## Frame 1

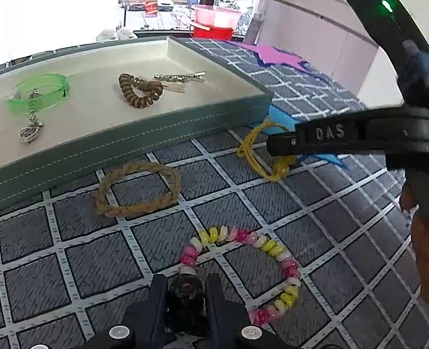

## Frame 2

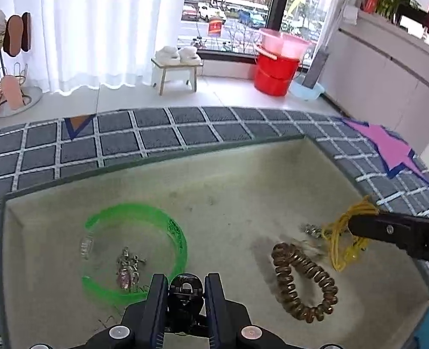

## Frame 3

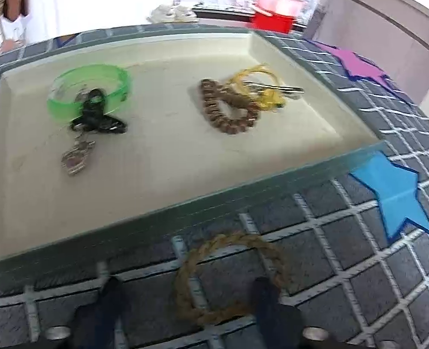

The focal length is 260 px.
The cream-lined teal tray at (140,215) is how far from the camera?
Maybe 10.4 cm.
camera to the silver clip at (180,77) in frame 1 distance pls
31.1 cm, roughly.
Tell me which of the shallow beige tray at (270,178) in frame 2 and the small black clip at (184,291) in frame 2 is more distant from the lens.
Looks like the shallow beige tray.
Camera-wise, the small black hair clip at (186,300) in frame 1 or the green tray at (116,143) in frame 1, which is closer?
That's the small black hair clip.
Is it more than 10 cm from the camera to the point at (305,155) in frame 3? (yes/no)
yes
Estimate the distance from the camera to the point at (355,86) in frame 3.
The depth is 33.6 cm.
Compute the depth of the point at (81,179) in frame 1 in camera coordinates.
Maybe 17.3 cm.
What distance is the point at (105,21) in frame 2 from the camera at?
129.0 cm from the camera.
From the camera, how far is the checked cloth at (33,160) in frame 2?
Looks like 22.0 cm.
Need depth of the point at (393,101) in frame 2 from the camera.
Looks like 137.2 cm.
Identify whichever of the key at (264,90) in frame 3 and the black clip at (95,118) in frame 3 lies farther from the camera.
The key is farther.
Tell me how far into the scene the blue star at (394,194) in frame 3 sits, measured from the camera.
I'd estimate 20.0 cm.
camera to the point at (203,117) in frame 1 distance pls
21.9 cm, roughly.
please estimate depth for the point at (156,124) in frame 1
Looks like 18.9 cm.
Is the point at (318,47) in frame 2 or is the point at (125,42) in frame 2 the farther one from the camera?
My answer is the point at (318,47) in frame 2.
